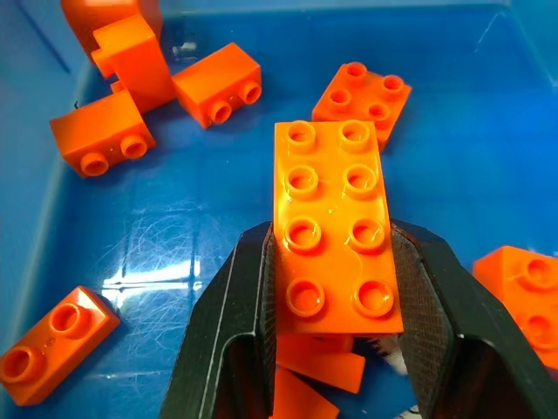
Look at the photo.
### Work out how far the long orange brick at (336, 230) is from the camera's viewpoint.
9.4 centimeters

### Point (157, 333) is how far from the camera?
11.5 centimeters

### Report the depth value at point (309, 131).
11.1 centimeters

### quick q: point (310, 135) under 20 centimeters from the cam?
Yes

### Give the depth of point (180, 128) relative to the camera.
15.0 centimeters

### farther from camera: point (190, 132) or point (303, 211)?
Point (190, 132)

### Find the depth of point (384, 353).
10.5 centimeters

